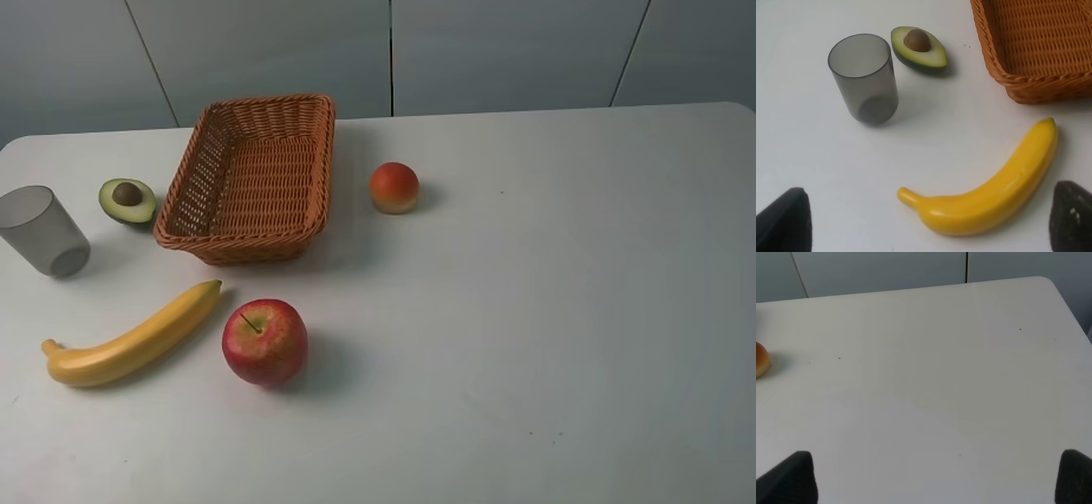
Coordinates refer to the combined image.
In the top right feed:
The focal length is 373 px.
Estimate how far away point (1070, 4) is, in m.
0.565
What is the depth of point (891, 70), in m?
0.421
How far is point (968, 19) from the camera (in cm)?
58.1
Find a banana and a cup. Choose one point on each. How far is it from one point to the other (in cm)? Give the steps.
Banana: pixel (988, 187), depth ≈ 37.5 cm
Cup: pixel (864, 78), depth ≈ 39.2 cm
Difference across the image ≈ 16.8 cm
Depth difference = 39.2 − 37.5 = 1.7 cm
Distance = √(difference across the image² + depth difference²) = √(16.8² + 1.7²) = 16.9 cm
